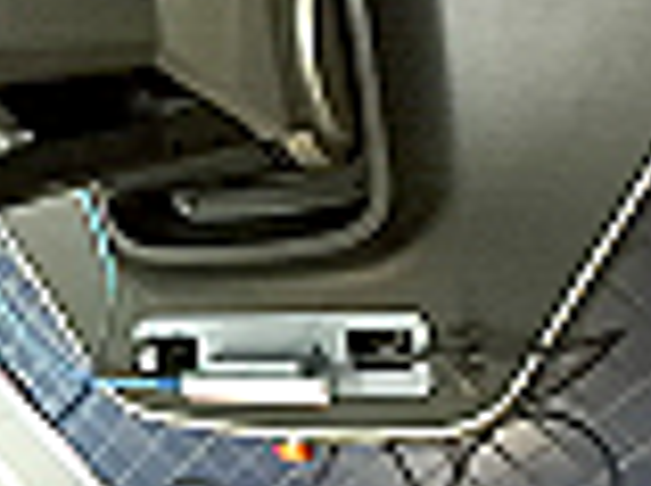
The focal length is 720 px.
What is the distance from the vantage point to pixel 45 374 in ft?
3.499

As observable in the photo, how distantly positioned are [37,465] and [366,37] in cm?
90.2

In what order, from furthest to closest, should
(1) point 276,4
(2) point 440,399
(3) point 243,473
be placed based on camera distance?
(3) point 243,473, (2) point 440,399, (1) point 276,4

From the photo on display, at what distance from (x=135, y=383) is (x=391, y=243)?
0.228m

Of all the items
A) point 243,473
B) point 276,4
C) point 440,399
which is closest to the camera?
point 276,4

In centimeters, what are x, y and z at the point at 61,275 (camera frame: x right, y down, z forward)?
(-21.2, 2.6, 55.5)

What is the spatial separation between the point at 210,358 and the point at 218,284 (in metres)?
0.056

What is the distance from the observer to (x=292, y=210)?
1.659 ft

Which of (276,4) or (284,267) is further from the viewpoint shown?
(284,267)

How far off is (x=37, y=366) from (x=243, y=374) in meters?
0.729

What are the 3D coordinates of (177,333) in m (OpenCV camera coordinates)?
(-0.110, 0.067, 0.519)

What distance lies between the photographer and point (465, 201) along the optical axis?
42.6cm

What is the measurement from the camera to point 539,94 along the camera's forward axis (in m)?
0.402

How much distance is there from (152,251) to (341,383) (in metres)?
0.155

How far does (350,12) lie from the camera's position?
40.3 centimetres

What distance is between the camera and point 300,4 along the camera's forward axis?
14.48 inches

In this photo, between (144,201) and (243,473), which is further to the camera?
(243,473)

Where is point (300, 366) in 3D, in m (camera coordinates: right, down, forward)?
(-0.017, 0.079, 0.458)

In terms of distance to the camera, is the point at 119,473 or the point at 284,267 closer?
the point at 284,267

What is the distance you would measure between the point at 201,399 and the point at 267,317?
0.285ft

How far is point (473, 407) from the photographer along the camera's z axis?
0.443m

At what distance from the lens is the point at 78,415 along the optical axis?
3.510ft

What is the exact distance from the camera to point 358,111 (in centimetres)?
41.8
